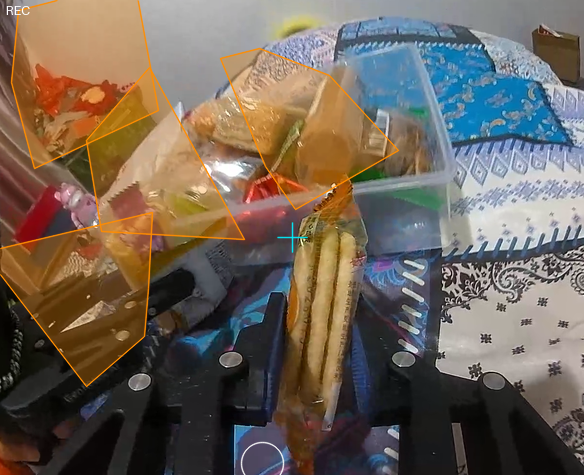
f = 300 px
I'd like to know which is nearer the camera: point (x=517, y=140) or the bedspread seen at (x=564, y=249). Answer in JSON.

{"answer": "bedspread seen at (x=564, y=249)"}

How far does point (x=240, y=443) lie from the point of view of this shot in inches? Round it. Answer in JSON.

{"answer_in": 5}

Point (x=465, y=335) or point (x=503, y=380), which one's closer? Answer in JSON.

{"answer": "point (x=503, y=380)"}

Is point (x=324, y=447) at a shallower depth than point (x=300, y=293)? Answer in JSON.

{"answer": false}

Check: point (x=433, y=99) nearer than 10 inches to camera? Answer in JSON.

{"answer": true}

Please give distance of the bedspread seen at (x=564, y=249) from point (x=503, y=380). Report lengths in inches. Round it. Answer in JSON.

{"answer_in": 5}

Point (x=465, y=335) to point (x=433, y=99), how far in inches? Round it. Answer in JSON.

{"answer_in": 5}

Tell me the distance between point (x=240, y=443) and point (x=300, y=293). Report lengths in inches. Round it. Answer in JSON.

{"answer_in": 4}

